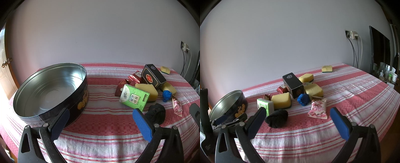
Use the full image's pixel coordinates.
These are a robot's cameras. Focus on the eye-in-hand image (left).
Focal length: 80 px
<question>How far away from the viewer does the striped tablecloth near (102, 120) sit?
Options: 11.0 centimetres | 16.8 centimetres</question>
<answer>16.8 centimetres</answer>
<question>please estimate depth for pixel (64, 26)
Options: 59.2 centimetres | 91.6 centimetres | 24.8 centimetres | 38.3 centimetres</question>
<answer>38.3 centimetres</answer>
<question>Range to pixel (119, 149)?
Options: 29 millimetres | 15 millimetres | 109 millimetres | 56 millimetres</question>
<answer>109 millimetres</answer>
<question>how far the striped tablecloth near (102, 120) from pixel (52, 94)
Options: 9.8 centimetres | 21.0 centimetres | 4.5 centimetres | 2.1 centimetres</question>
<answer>21.0 centimetres</answer>
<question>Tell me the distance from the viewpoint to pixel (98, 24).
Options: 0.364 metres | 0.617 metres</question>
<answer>0.364 metres</answer>
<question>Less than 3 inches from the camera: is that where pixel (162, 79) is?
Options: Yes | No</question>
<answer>No</answer>
